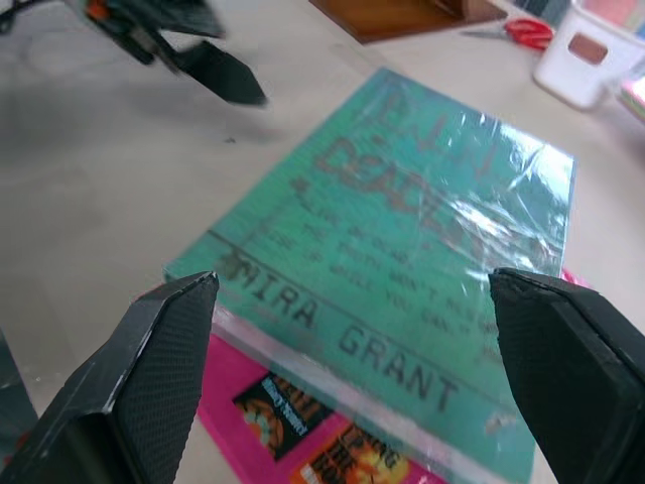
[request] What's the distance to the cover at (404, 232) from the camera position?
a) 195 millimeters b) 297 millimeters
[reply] a) 195 millimeters
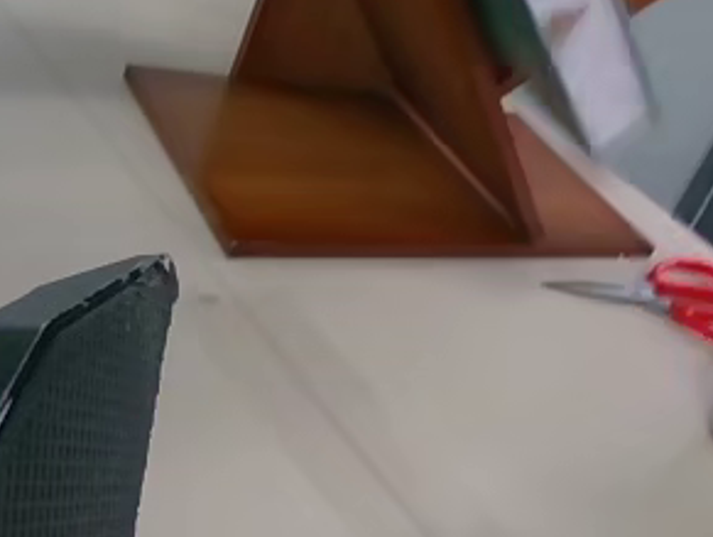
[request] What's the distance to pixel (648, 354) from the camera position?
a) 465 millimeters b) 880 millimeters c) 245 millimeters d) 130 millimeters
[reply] a) 465 millimeters
